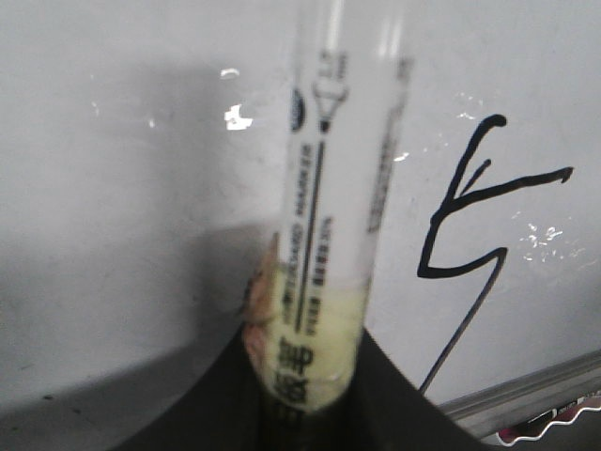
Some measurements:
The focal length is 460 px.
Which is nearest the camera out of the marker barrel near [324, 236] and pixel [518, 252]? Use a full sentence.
Comparing how far the marker barrel near [324, 236] and pixel [518, 252] are from the camera, the nearer is the marker barrel near [324, 236].
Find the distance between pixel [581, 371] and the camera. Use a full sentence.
The camera sees pixel [581, 371] at a depth of 20.9 cm.
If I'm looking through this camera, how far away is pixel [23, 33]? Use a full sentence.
From the viewpoint of this photo, pixel [23, 33] is 8.5 cm away.
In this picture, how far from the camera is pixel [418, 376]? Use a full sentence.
The camera sees pixel [418, 376] at a depth of 16.5 cm.
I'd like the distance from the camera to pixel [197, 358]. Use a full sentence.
The depth of pixel [197, 358] is 12.5 cm.
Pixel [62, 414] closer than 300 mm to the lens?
Yep
